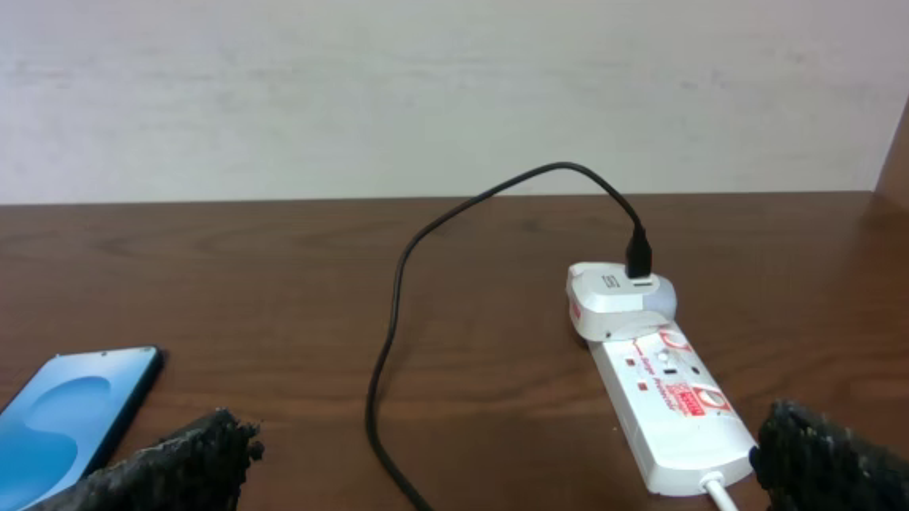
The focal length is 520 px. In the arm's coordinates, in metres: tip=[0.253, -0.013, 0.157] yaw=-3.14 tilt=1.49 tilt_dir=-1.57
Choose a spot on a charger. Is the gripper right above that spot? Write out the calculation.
Charger: at (373, 403)
Where the gripper would land: below the image
Gap right in the image ≈ -0.077 m
Gap up in the image ≈ 0.181 m
Image right, in the arm's axes = (cos(yaw), sin(yaw)) = (cos(-3.14), sin(-3.14)) = (-1.000, -0.002)
Image up, in the arm's axes = (-sin(yaw), cos(yaw)) = (0.002, -1.000)
Move = gap right × image right + gap up × image up = -0.077 × (-1.000, -0.002) + 0.181 × (0.002, -1.000) = (0.077, -0.181) m
Goal = tip + move = (0.253, -0.013) + (0.077, -0.181) = (0.330, -0.194) m
Distance to move = √(0.077² + (-0.181)²) = 0.197 m
Lined up (within 0.02 m)? 0.197 ≥ 0.02, so no
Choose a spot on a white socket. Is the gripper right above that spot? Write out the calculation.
White socket: at (662, 391)
Where the gripper would land: below the image
Gap right in the image ≈ 0.102 m
Gap up in the image ≈ 0.172 m
Image right, in the arm's axes = (cos(yaw), sin(yaw)) = (cos(-3.14), sin(-3.14)) = (-1.000, -0.002)
Image up, in the arm's axes = (-sin(yaw), cos(yaw)) = (0.002, -1.000)
Move = gap right × image right + gap up × image up = 0.102 × (-1.000, -0.002) + 0.172 × (0.002, -1.000) = (-0.102, -0.172) m
Goal = tip + move = (0.253, -0.013) + (-0.102, -0.172) = (0.151, -0.185) m
Distance to move = √((-0.102)² + (-0.172)²) = 0.200 m
Lined up (within 0.02 m)? 0.200 ≥ 0.02, so no
